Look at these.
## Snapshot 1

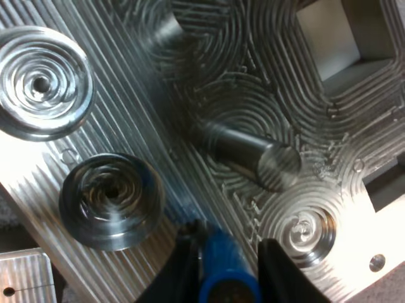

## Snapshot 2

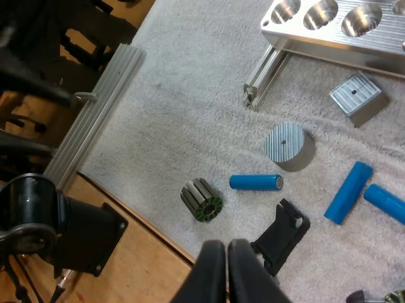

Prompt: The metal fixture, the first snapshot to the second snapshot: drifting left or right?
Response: right

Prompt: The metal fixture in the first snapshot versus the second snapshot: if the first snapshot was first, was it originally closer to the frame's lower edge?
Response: yes

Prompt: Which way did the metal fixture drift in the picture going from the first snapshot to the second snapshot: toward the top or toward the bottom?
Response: toward the top

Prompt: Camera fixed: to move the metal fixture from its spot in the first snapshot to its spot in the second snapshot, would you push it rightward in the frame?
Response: yes

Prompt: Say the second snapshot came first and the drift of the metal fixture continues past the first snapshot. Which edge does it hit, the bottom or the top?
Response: the bottom

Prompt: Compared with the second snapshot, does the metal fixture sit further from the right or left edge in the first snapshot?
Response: right

